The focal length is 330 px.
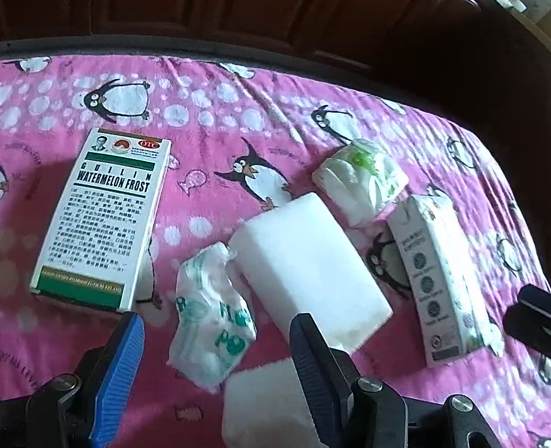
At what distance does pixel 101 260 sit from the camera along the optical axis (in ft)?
0.441

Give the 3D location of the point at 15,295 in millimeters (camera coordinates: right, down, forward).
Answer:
(-136, 37, 131)

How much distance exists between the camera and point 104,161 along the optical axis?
0.160m

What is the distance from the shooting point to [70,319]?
13.9 centimetres

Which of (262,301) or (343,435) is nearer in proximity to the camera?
(343,435)

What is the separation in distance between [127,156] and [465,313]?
0.233m

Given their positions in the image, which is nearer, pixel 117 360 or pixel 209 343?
pixel 117 360

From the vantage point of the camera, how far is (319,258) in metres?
0.175

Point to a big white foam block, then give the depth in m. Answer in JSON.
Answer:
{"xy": [305, 267], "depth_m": 0.169}

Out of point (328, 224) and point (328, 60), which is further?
point (328, 60)

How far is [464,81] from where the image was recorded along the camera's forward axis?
1.297 m

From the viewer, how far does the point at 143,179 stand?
0.163 metres

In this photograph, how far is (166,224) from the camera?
186 mm

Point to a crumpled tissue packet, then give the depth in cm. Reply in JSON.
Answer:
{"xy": [210, 320], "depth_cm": 12.8}

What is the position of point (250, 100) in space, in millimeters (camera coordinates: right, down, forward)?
(-19, -104, 265)

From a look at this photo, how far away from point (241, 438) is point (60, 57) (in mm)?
319

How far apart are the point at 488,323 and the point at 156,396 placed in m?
0.224

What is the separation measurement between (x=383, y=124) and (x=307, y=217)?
198mm

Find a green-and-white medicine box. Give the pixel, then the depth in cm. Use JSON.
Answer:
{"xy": [103, 219], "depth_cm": 14.4}

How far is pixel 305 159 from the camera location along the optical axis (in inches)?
9.96

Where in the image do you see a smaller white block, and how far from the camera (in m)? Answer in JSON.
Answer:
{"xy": [268, 411], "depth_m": 0.123}
